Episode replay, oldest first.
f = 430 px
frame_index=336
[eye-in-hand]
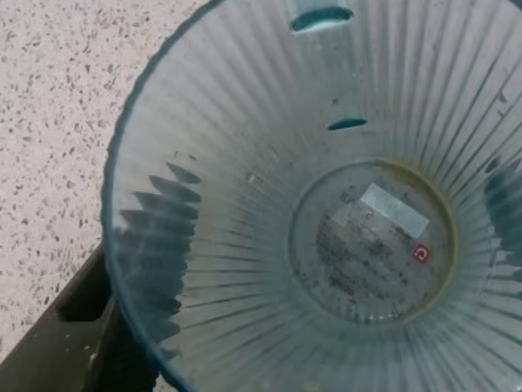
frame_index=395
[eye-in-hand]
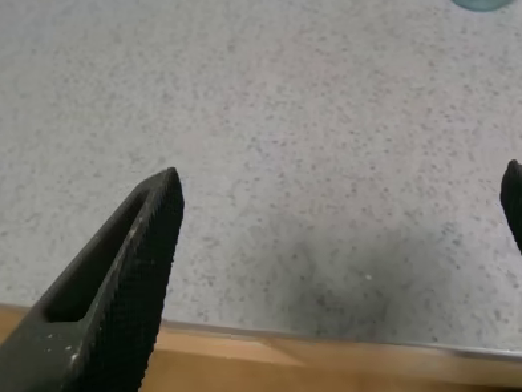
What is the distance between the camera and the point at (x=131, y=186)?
0.41 m

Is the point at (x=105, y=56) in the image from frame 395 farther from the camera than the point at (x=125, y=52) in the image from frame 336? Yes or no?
yes

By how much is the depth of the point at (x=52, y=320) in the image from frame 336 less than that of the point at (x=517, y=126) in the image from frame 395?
0.25 m

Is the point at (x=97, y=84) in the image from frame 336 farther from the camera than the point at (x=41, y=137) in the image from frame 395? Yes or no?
no

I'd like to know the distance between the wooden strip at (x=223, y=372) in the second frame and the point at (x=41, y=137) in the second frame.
0.32 m

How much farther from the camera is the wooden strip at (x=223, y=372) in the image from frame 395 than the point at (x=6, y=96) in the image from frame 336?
0.07 m

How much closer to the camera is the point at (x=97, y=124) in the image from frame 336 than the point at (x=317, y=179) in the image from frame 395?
0.14 m

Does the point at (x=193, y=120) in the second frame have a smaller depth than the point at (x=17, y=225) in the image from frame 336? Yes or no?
no

